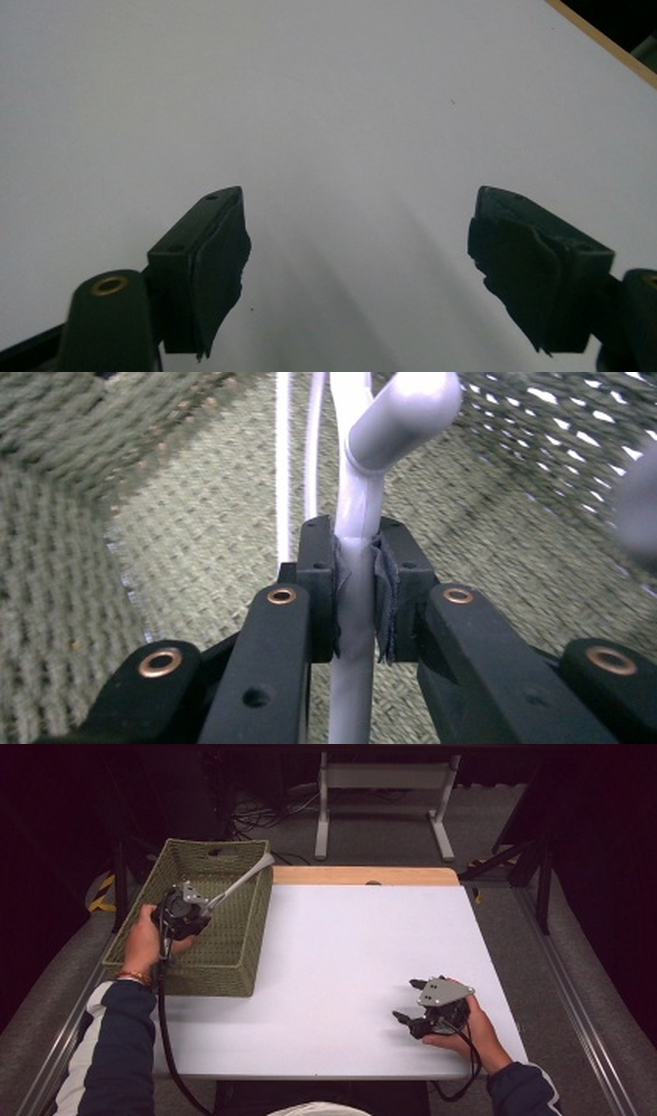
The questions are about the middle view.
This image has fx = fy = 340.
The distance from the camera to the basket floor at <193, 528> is 0.256 m.
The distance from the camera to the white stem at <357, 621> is 0.098 m.
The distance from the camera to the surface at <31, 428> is 0.240 m.
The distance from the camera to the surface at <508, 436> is 0.174 m.
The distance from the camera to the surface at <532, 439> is 0.161 m.
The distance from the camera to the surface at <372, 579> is 0.100 m.
